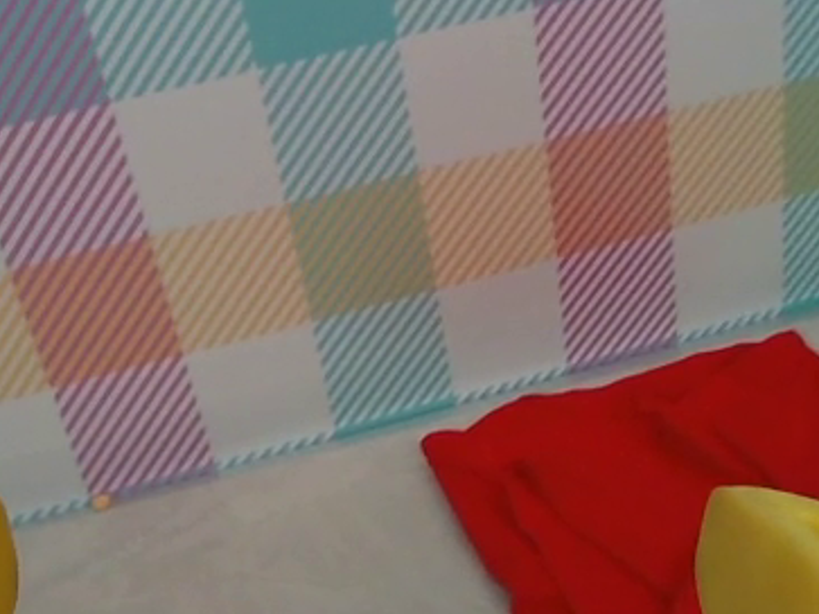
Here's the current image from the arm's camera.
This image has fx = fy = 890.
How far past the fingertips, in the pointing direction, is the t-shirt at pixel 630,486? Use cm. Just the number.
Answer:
30.2
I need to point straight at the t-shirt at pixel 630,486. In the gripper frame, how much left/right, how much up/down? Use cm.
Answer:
right: 15.7 / down: 28.1
